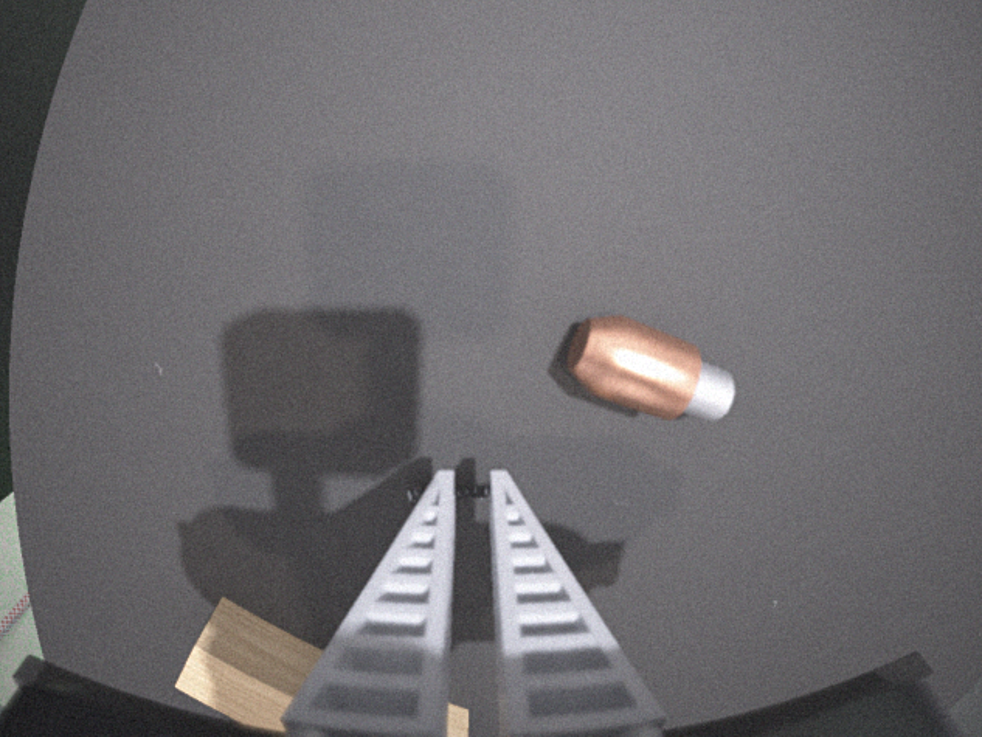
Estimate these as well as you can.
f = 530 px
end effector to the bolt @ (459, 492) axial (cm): 1.9
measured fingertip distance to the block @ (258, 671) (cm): 10.8
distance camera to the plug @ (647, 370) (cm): 10.8
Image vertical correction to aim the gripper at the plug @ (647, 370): up
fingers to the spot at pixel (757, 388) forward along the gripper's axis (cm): 2.1
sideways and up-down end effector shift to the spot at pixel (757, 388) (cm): 7.8 right, then 1.5 up
